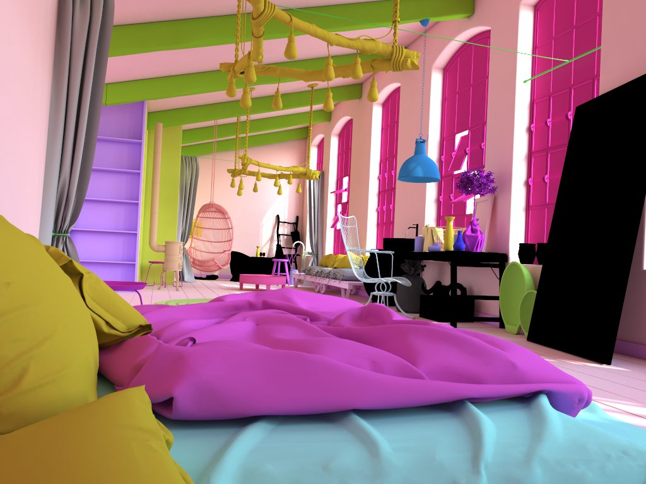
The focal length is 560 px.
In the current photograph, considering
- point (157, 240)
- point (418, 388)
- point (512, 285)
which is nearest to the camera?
point (418, 388)

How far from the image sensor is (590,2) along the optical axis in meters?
5.42

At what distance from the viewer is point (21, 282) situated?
51.2 inches

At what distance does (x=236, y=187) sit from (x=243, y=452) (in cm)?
1349

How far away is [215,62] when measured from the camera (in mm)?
7790

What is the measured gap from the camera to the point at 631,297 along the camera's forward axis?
451 centimetres

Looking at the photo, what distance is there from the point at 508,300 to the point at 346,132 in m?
7.49

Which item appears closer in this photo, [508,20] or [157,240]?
[508,20]

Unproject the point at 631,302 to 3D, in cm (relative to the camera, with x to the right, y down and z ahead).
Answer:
(249, 43, 452)

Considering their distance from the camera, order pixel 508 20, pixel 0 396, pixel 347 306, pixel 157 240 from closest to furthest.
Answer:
pixel 0 396, pixel 347 306, pixel 508 20, pixel 157 240

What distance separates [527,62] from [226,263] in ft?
21.4

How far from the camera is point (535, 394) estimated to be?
192 centimetres

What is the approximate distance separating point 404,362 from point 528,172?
5032 mm

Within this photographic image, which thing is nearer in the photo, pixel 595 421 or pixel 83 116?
pixel 595 421

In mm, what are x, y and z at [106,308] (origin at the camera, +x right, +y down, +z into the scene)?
(-776, 215, 2002)

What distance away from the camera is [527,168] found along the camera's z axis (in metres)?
6.20

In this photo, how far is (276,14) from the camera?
410cm

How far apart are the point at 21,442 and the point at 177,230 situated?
37.4 feet

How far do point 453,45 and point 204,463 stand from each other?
7533mm

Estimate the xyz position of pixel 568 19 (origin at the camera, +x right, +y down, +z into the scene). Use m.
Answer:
(2.51, -2.34, 5.72)

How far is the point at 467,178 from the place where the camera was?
6222 mm

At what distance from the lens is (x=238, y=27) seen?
5.37 meters

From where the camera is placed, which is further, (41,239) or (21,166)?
(41,239)
